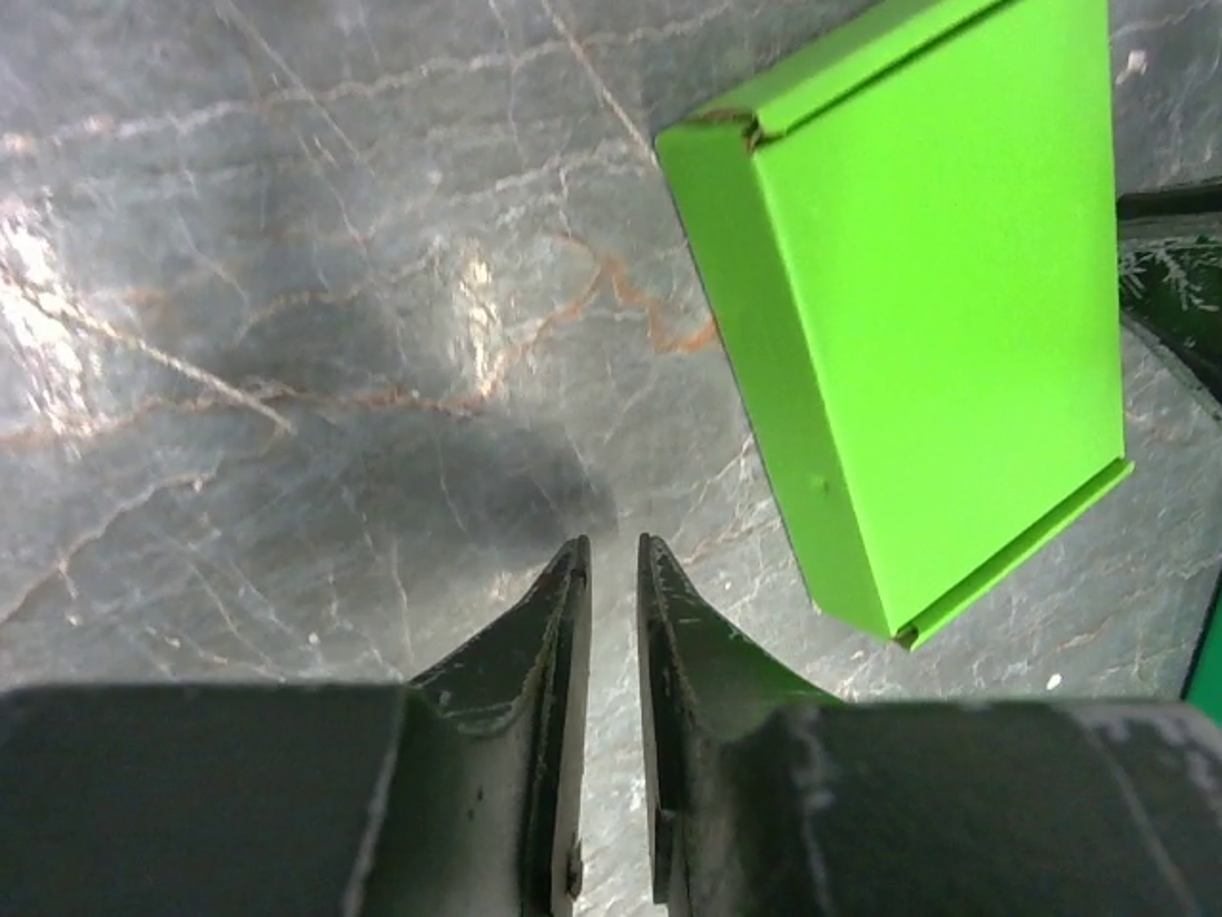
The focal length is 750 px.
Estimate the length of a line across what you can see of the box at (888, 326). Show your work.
True size: about 8.8 cm
Endpoints: (737, 379), (1114, 249)
Size in the image = sqrt((1114 - 737)^2 + (379 - 249)^2) = 399 px
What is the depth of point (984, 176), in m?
0.138
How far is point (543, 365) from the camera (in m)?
0.139
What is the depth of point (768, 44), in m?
0.137
